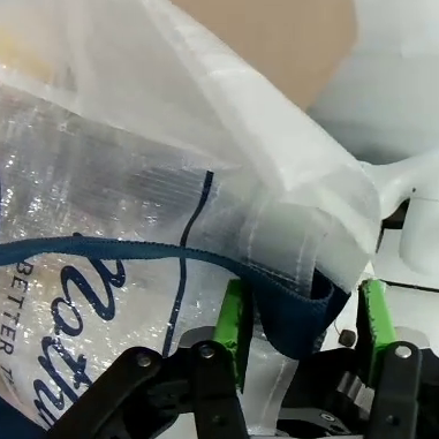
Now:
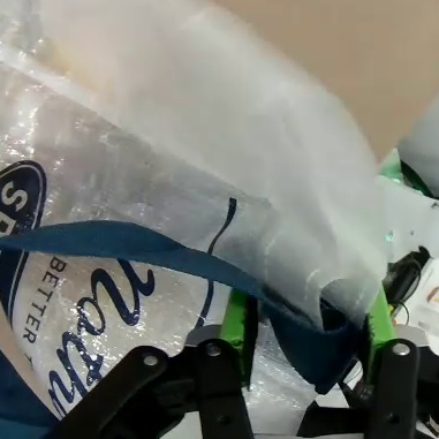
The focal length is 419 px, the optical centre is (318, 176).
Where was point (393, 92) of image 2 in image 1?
[301, 60]
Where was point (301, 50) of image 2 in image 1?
[211, 24]
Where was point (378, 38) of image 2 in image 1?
[284, 8]
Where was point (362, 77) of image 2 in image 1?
[271, 47]
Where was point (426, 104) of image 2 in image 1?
[334, 69]
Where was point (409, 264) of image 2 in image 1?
hidden
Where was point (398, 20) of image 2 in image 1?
out of view
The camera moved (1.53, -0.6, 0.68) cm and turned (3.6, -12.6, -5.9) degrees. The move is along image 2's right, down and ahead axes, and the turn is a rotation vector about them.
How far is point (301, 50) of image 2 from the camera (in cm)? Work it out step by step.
Match in image 1: (211, 24)
Lens distortion: too large to triangulate
Depth ≈ 44.4 cm
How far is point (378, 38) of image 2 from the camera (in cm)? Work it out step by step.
Match in image 1: (284, 8)
Lens distortion: too large to triangulate
Depth ≈ 54.8 cm
